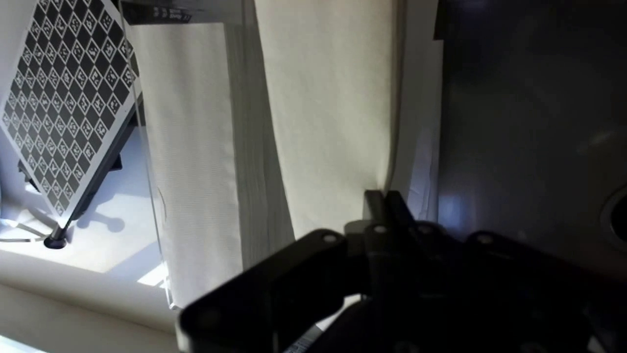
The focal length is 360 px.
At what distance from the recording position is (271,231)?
1.026 ft

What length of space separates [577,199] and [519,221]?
3.06 inches

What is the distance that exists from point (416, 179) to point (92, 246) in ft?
1.877

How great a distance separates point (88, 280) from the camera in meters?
0.672

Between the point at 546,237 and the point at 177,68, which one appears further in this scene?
the point at 546,237

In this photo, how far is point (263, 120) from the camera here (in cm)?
27.0

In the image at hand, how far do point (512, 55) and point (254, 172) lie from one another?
360 millimetres

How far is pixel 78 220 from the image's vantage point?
625 mm

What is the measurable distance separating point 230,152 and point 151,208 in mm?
362

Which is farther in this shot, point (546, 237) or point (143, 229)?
point (143, 229)

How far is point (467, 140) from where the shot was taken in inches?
19.28

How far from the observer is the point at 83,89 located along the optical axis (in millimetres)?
408

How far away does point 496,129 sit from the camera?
0.493 meters

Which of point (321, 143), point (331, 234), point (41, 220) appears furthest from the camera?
point (41, 220)

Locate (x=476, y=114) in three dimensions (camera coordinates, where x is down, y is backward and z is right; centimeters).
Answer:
(-8.4, -47.7, 21.3)

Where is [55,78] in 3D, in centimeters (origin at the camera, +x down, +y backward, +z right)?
(-11.9, -43.1, -31.2)

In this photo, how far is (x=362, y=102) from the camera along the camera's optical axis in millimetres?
158

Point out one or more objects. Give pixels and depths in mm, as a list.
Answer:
- towel (328, 97): 163 mm
- patterned board (68, 97): 425 mm
